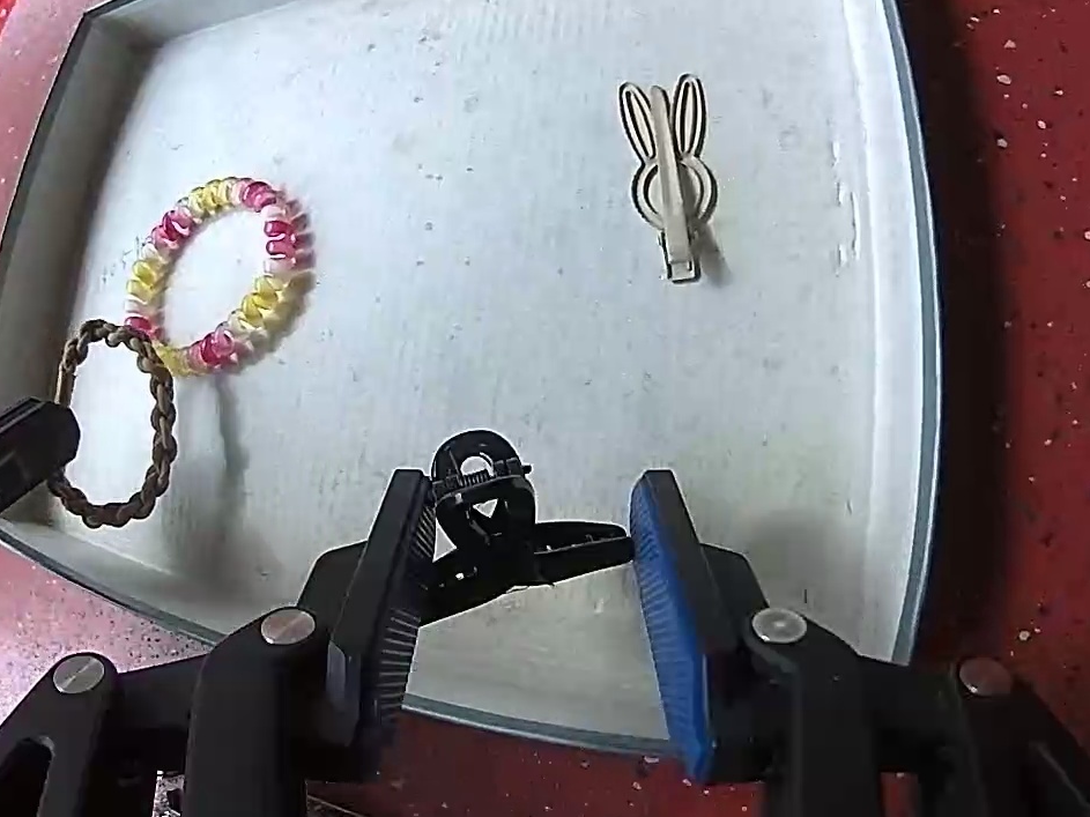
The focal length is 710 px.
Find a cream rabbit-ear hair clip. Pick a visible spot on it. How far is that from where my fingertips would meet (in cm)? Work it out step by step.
Where the fingertips would meet: at (534, 511), depth ≈ 12.9 cm
Cream rabbit-ear hair clip: at (673, 186), depth ≈ 16.8 cm
Ahead = object depth - fingertip depth = 16.8 - 12.9 = 3.9 cm
Right of the fingertips ≈ 3.4 cm
Down from the fingertips ≈ -6.8 cm
Straight-line distance = sqrt(ahead^2 + right^2 + down^2) = sqrt(3.9^2 + 3.4^2 + (-6.8)^2) = 8.5 cm
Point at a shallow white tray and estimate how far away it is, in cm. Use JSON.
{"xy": [416, 60], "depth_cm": 20.7}
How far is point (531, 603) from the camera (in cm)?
15.6
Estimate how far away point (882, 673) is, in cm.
6.9
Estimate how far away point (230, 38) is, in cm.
24.4
